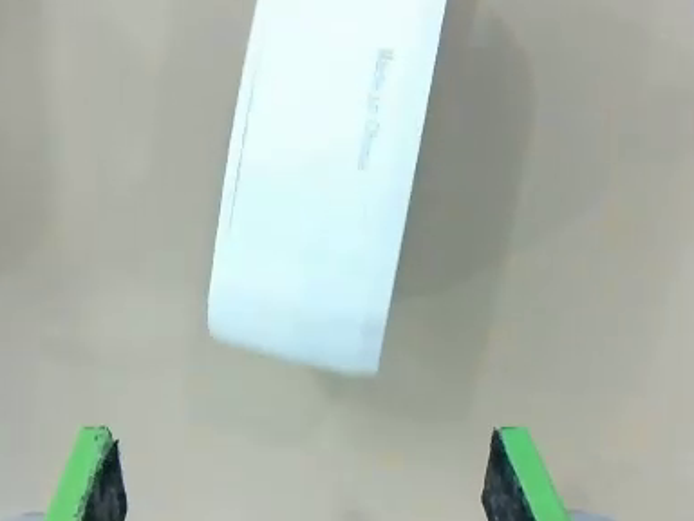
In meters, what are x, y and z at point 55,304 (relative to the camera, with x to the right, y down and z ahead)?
(-0.118, 0.018, 0.247)

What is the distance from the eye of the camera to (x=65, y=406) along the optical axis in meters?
0.255

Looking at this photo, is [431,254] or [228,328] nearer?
[228,328]

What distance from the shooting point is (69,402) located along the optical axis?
254 mm

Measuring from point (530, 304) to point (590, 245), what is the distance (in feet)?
0.100

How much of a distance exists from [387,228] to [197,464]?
0.494 ft

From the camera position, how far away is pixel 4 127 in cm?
23.7

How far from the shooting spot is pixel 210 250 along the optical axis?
0.236m

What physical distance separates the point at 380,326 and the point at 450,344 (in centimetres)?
8.0

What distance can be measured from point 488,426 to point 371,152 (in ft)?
0.433

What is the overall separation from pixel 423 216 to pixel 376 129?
80mm

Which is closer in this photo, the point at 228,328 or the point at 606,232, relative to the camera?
the point at 228,328

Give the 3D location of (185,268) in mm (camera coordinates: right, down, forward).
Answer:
(-60, 3, 238)

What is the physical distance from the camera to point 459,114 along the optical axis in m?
0.219

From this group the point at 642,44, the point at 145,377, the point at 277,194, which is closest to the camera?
the point at 277,194

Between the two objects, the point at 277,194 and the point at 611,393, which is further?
the point at 611,393

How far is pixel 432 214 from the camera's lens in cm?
22.6

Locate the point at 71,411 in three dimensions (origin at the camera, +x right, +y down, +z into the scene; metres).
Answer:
(-0.116, 0.063, 0.255)

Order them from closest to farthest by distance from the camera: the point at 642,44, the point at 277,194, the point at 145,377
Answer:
1. the point at 277,194
2. the point at 642,44
3. the point at 145,377

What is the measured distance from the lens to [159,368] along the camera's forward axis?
0.247 m

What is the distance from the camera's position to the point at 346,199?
0.153 m

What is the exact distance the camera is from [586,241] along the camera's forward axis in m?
0.222

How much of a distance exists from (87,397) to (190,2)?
16.1 cm
